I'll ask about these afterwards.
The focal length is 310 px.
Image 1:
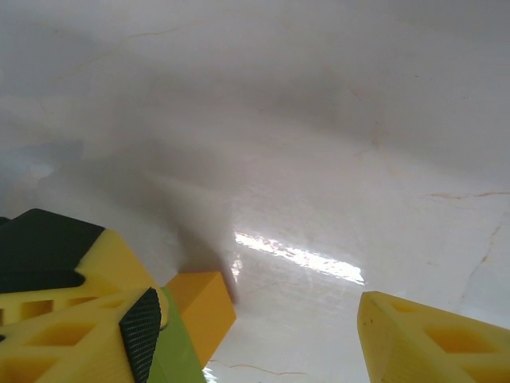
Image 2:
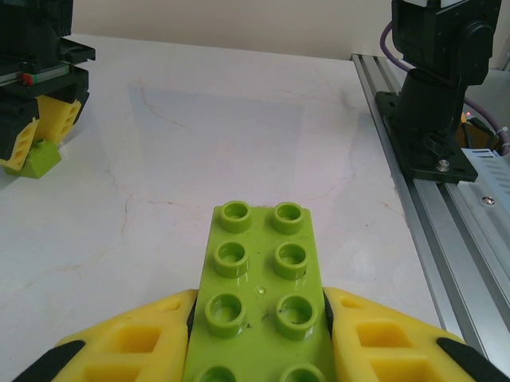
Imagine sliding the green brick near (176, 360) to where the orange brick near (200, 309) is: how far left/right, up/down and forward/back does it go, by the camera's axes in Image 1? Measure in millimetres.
Right 5 millimeters, up 10 millimeters and forward 29 millimeters
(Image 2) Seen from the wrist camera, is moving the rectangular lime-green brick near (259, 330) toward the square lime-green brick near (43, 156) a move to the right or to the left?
Left
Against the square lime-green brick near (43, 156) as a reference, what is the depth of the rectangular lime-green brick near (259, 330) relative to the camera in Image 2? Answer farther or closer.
Closer
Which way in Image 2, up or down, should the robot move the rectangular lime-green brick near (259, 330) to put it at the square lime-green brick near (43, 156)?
Up
